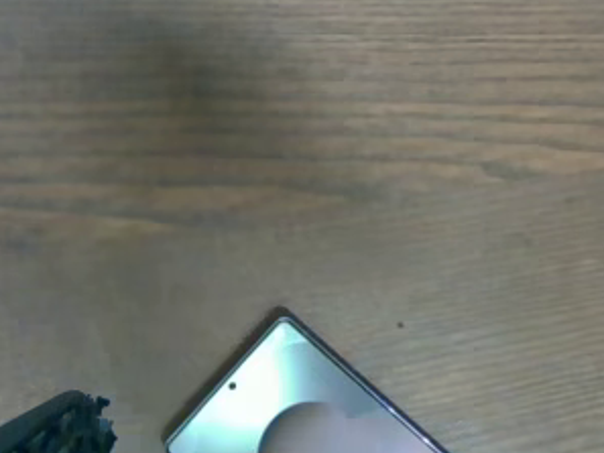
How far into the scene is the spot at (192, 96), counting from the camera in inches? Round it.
14 inches

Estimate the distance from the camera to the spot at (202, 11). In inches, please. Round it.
14 inches

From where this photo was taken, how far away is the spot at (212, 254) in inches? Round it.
13 inches

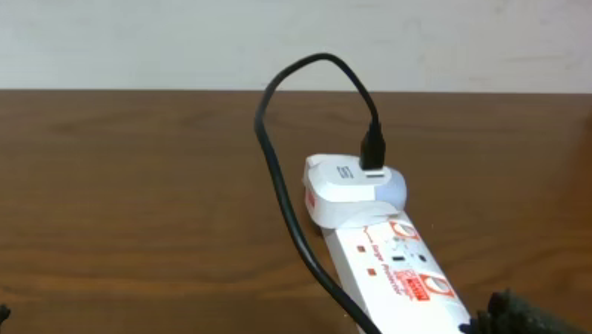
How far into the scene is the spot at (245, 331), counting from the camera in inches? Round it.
12 inches

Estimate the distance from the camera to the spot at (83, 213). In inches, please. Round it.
15 inches

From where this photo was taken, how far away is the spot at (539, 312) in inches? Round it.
3 inches

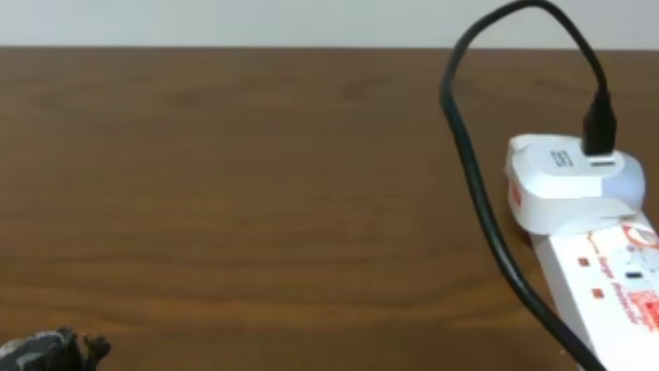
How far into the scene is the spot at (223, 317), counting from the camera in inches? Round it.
13 inches

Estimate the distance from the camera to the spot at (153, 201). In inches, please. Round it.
16 inches

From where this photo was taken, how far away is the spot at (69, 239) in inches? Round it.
15 inches

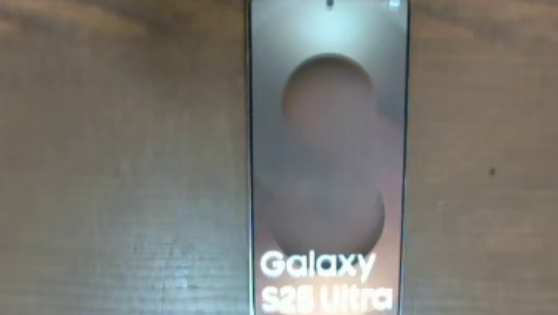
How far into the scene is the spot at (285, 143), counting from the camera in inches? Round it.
10 inches

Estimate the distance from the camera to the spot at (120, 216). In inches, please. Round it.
10 inches

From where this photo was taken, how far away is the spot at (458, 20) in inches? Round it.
10 inches

